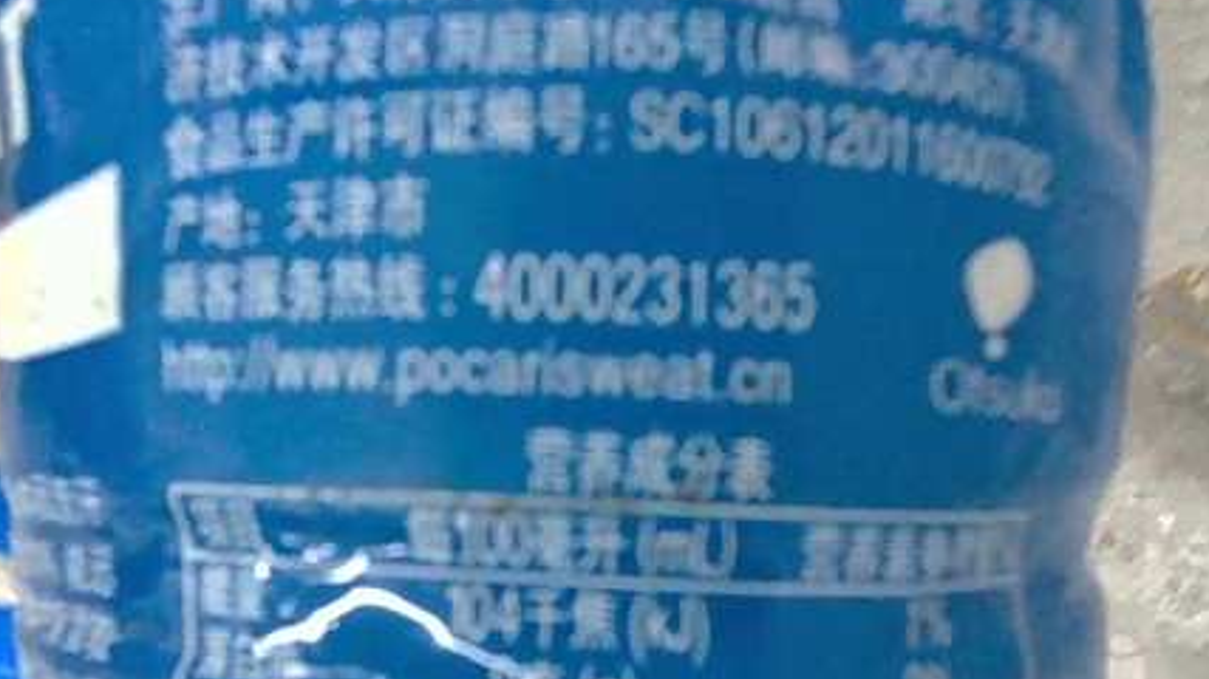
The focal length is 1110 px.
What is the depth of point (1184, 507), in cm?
20.0
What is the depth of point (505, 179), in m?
0.052
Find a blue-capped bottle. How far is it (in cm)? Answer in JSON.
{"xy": [573, 205], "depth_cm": 5.2}
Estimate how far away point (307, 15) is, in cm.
5.3
